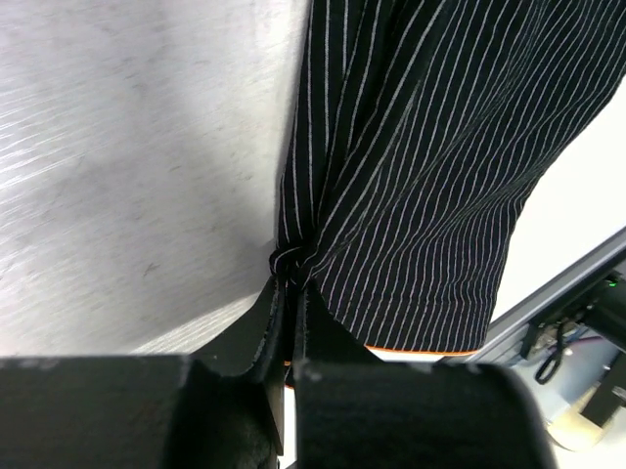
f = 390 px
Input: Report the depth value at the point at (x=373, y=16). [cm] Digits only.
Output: 11.6
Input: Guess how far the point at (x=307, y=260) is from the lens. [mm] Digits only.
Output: 147
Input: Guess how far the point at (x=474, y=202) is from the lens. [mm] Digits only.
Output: 185
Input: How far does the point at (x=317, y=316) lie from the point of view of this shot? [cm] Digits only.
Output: 10.2
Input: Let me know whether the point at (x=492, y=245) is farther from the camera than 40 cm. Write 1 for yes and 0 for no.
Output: 0
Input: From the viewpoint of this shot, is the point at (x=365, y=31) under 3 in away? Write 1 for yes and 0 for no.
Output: 0
